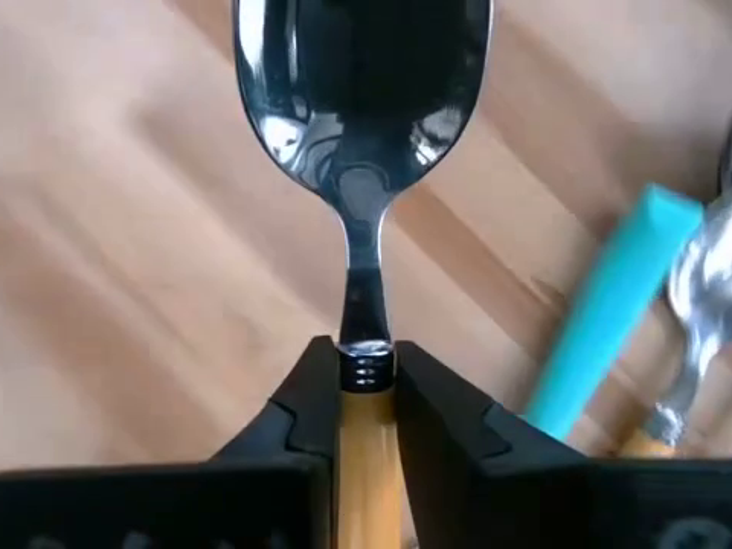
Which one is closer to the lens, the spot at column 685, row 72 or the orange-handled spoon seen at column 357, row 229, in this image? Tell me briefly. Closer: the orange-handled spoon seen at column 357, row 229
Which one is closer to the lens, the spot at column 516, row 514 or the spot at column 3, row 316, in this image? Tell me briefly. Closer: the spot at column 516, row 514
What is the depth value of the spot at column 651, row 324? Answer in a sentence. Its depth is about 169 millimeters.
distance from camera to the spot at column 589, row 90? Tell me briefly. Depth: 161 millimeters.
